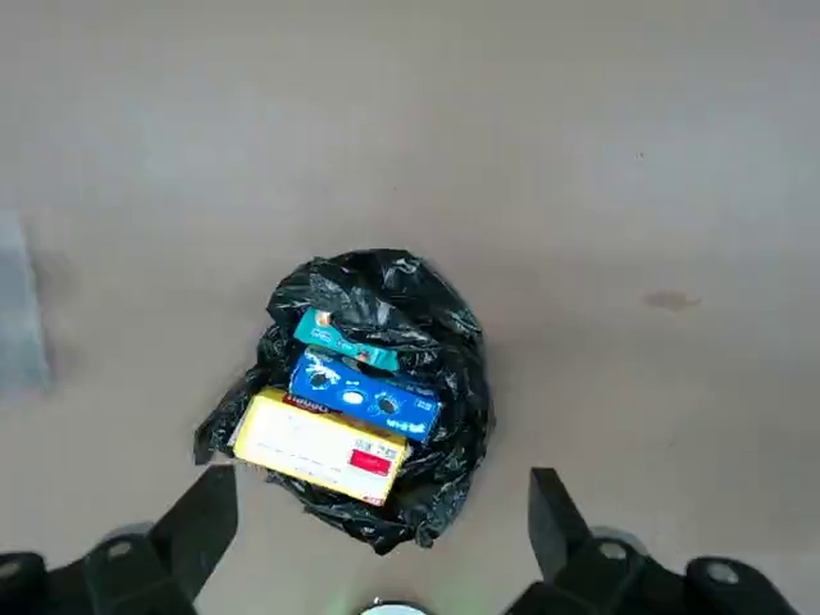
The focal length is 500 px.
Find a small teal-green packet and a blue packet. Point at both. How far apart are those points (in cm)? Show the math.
Small teal-green packet: pixel (340, 341), depth ≈ 56.1 cm
Blue packet: pixel (365, 396), depth ≈ 59.1 cm
Gap in the image plane ≈ 7.2 cm
Depth gap = 59.1 − 56.1 = 3.0 cm
Straight-line distance = √(gap in the image plane² + depth gap²) = √(7.2² + 3.0²) = 7.8 cm
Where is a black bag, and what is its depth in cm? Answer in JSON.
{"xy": [451, 415], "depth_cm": 63.7}
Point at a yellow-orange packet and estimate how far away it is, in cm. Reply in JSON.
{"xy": [322, 446], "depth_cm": 62.9}
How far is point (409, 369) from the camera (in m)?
0.623
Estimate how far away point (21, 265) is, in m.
0.607
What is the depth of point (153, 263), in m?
0.612
